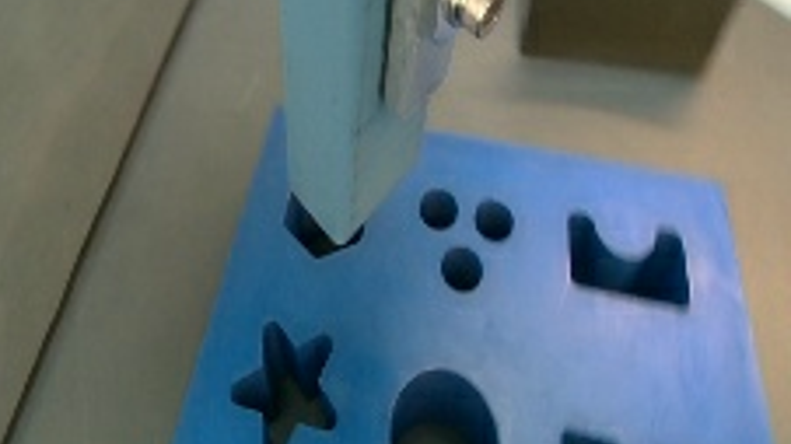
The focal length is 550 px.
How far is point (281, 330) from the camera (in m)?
0.244
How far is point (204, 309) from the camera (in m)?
0.306
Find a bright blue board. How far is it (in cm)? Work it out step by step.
Pixel: (600, 365)
Opposite edges: (201, 356), (754, 356)
Apparent span = 754 - 201 = 553 px
Physical span ≈ 23.1 cm
Depth = focal length × physical span / apparent span = 550 × 23.1 / 553 = 23.0 cm
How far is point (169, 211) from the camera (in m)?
0.340
